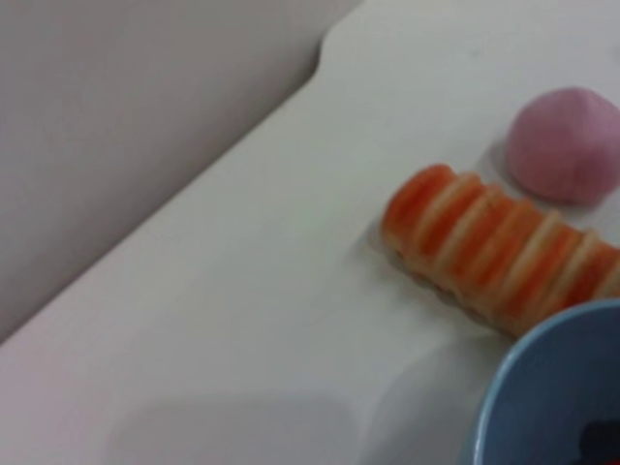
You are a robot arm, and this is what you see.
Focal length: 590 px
### Am I right that the spot at 369,53 is closer to the camera than the spot at 517,141, or not? Return a boolean.
false

### At what distance from the camera does the spot at 90,335 appear?
approx. 11.3 inches

### In this picture, how far from the camera is the spot at 291,299?
approx. 11.6 inches

### What's the depth to the spot at 474,390?
approx. 10.3 inches

### distance from camera to the spot at 471,398?
approx. 10.3 inches

### How far does the spot at 170,312 lie from the point of view of this shot?
approx. 11.5 inches

### need distance the spot at 517,141 to the spot at 170,312
approx. 8.0 inches

